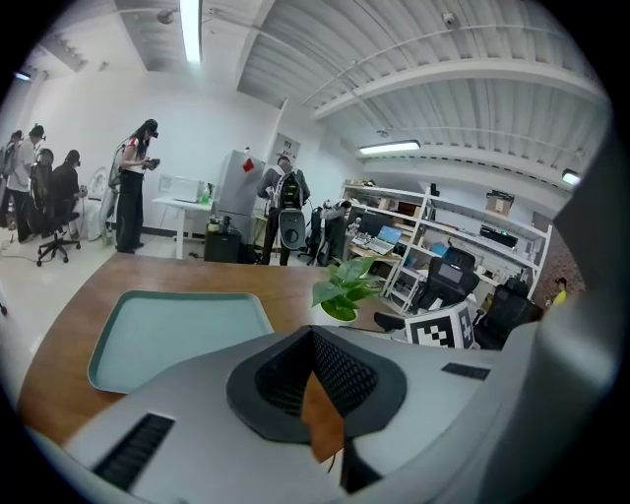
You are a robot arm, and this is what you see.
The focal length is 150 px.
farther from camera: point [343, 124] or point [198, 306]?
point [343, 124]
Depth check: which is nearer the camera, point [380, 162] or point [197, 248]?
point [197, 248]
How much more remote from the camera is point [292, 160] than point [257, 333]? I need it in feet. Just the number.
7.4
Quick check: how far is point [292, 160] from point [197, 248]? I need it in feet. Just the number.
7.4
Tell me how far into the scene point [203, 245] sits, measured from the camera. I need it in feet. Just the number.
7.0
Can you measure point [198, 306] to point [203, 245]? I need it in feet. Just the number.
7.9
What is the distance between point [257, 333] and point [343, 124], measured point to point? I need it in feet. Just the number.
12.1
